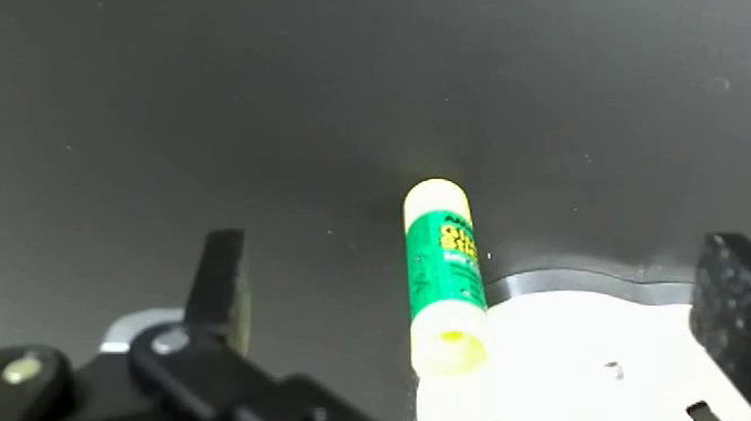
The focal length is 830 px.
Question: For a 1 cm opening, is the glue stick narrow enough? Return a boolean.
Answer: false

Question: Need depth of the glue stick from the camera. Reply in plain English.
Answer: The distance from the camera to the glue stick comes out to 32.4 cm.

